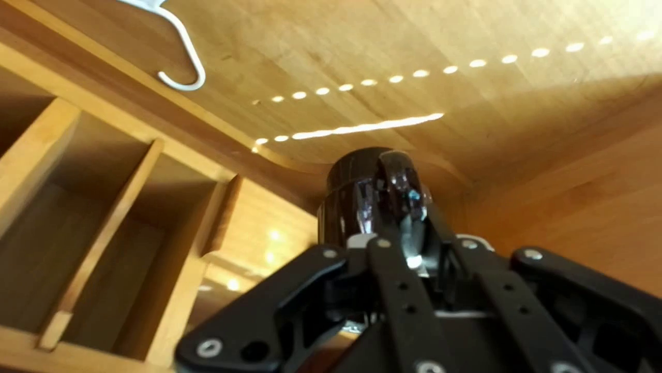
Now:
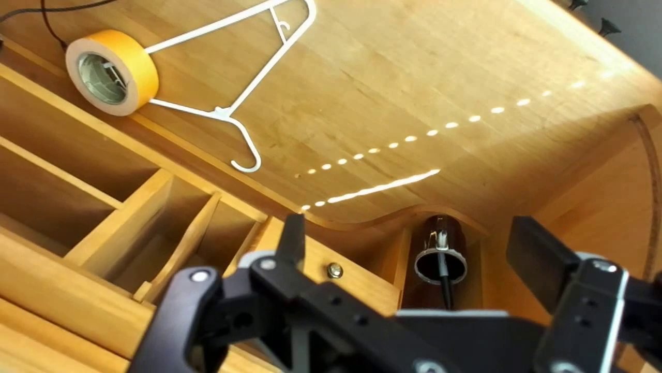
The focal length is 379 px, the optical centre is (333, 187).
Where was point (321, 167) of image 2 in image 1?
[293, 95]
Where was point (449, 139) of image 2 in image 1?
[468, 80]
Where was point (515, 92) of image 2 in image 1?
[571, 33]
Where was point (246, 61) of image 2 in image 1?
out of view
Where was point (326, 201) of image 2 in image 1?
[290, 136]
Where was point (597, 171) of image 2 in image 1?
[626, 142]
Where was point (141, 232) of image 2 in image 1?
[30, 196]
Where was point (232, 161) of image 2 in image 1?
[161, 73]
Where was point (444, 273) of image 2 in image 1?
hidden
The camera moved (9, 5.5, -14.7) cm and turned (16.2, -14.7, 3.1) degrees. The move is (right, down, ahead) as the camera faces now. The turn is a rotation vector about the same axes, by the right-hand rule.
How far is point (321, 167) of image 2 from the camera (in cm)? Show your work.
Match in image 1: (293, 95)
Lens distortion: small
With the camera's turn undone = (293, 95) rotated by (-16.2, 14.7, -3.1) degrees = (389, 204)
Shift in x = 389 - 321 = 68 px
Pixels from centre = 389 - 333 = 56 px
Depth = (focal length * move right - pixels from centre * move ahead) / shift = (379 * 9 - 56 * (-14.7)) / 68 = (3411 - (-823.2)) / 68 = 4234.2 / 68 = 62.3 cm
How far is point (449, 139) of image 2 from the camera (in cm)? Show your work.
Match in image 1: (468, 80)
Lens distortion: small
With the camera's turn undone = (468, 80) rotated by (-16.2, 14.7, -3.1) degrees = (579, 173)
Shift in x = 579 - 449 = 130 px
Pixels from centre = 579 - 333 = 246 px
Depth = (focal length * move right - pixels from centre * move ahead) / shift = (379 * 9 - 246 * (-14.7)) / 130 = (3411 - (-3616.2)) / 130 = 7027.2 / 130 = 54.1 cm
